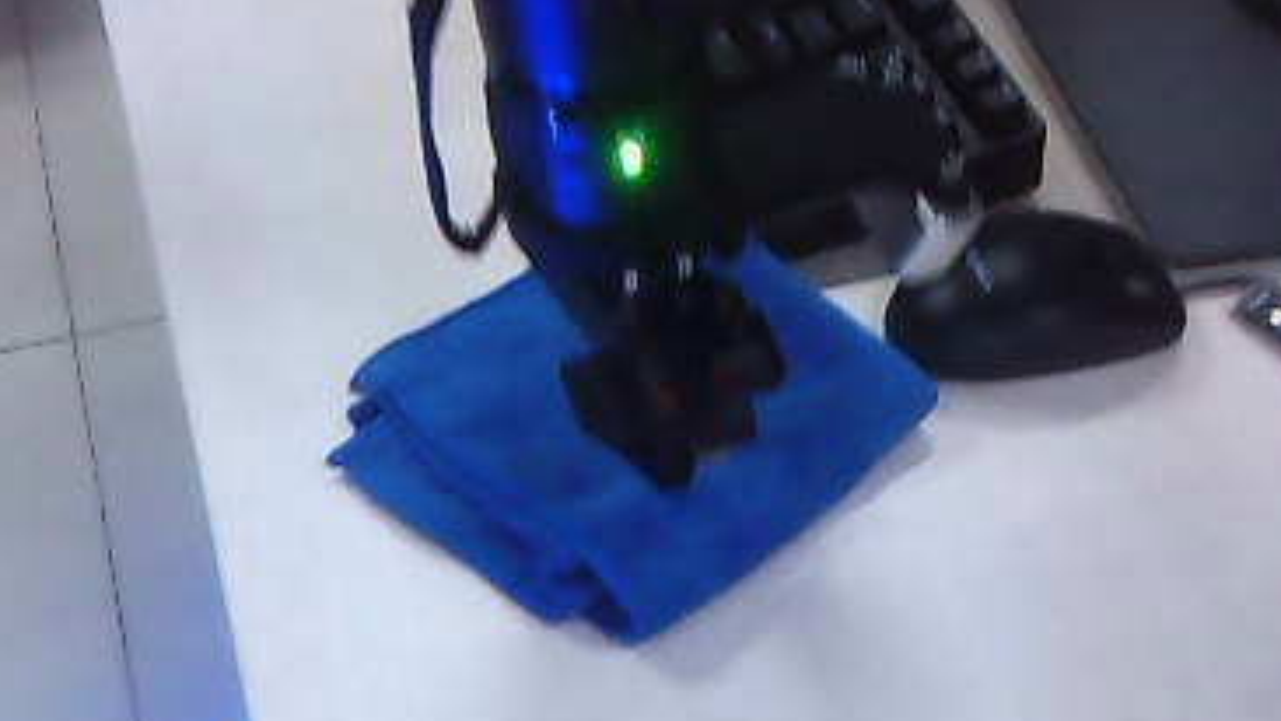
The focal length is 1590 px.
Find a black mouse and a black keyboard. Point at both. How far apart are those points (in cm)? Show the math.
Black mouse: pixel (1051, 295), depth ~ 57.1 cm
Black keyboard: pixel (911, 36), depth ~ 63.7 cm
Offset across the image ~ 12.2 cm
Depth offset = 63.7 - 57.1 = 6.6 cm
Straight-line distance = sqrt(offset across the image**2 + depth offset**2) = sqrt(12.2**2 + 6.6**2) = 13.9 cm
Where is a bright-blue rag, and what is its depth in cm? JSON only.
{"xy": [467, 446], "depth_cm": 53.5}
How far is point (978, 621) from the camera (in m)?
0.53
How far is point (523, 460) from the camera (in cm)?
53.4
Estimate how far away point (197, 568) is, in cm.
149.9
